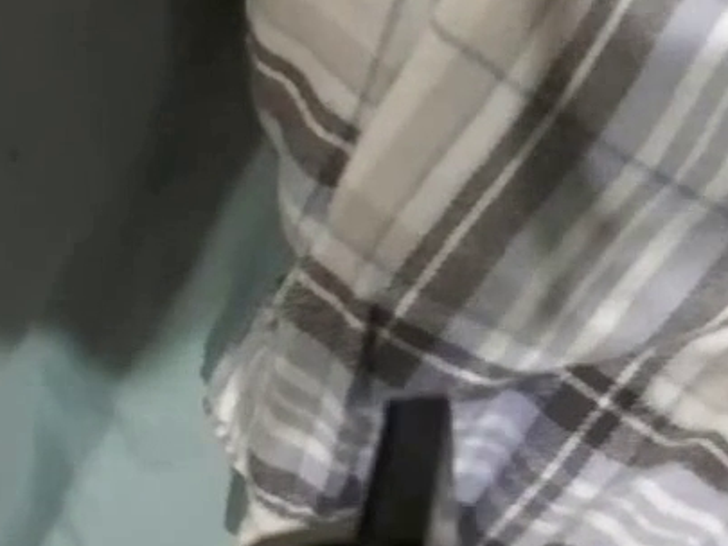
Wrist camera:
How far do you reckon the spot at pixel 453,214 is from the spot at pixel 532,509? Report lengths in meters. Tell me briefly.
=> Best guess: 0.067 meters.
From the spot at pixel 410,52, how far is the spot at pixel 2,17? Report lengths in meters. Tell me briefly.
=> 0.102 meters or so.
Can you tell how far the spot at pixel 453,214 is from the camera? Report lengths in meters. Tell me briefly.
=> Around 0.253 meters.
